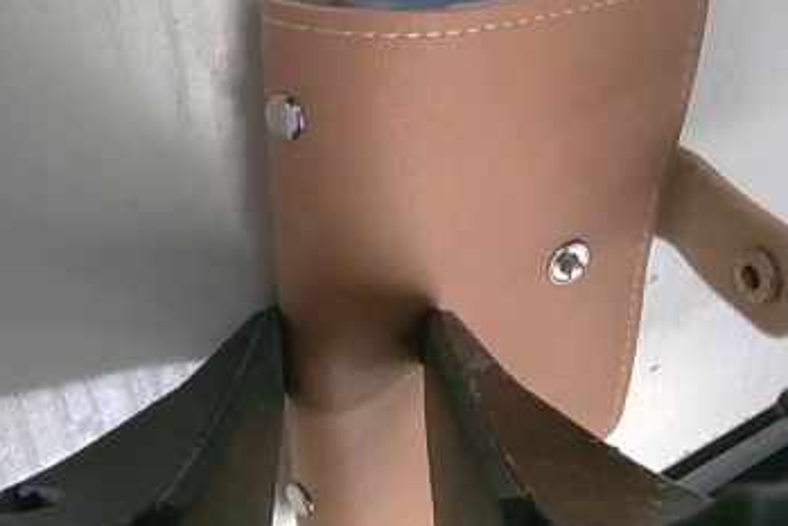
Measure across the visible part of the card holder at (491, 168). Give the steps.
Real size: about 8.5 cm
Edges: (276, 285), (764, 208)
Size in the image = sqrt((764 - 276)^2 + (285 - 208)^2) = 494 px
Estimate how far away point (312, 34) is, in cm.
12.0
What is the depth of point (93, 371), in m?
0.139
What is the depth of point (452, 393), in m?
0.107
